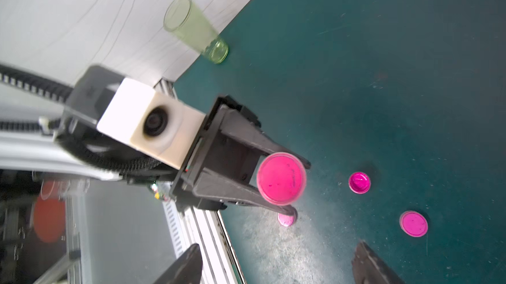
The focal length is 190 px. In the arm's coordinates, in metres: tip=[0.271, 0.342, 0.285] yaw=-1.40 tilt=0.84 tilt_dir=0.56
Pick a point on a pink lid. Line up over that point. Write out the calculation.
Pink lid: at (281, 173)
Where the gripper would land: (336, 222)
Gap right in the image ≈ -0.005 m
Gap up in the image ≈ 0.041 m
Image right, in the arm's axes = (cos(yaw), sin(yaw)) = (cos(-1.40), sin(-1.40)) = (0.170, -0.985)
Image up, in the arm's axes = (-sin(yaw), cos(yaw)) = (0.985, 0.170)
Move = gap right × image right + gap up × image up = -0.005 × (0.170, -0.985) + 0.041 × (0.985, 0.170) = (0.040, 0.012) m
Target = tip + move = (0.271, 0.342) + (0.040, 0.012) = (0.311, 0.354) m
Length of the move = √(0.040² + 0.012²) = 0.042 m
Lined up already (within 0.02 m)? 0.042 ≥ 0.02, so no
